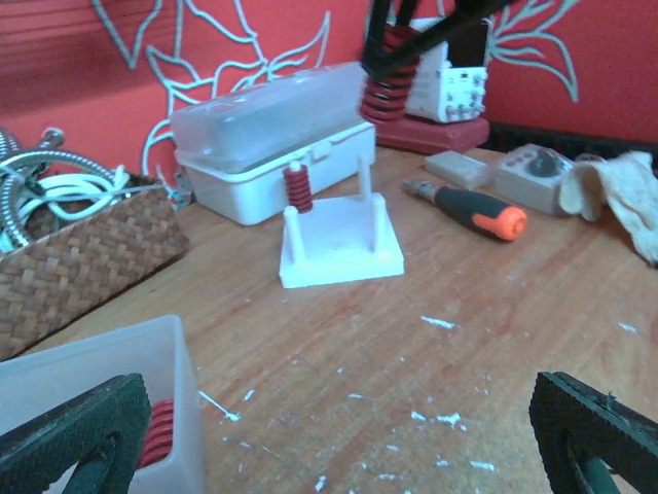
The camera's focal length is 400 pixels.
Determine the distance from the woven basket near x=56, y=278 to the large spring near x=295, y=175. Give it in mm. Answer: 255
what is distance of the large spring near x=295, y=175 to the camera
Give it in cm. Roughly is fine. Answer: 46
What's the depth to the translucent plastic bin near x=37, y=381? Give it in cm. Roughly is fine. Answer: 25
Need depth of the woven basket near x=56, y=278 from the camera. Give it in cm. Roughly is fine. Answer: 35
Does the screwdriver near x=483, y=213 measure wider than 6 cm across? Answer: No.
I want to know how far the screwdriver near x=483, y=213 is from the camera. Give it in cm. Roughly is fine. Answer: 41
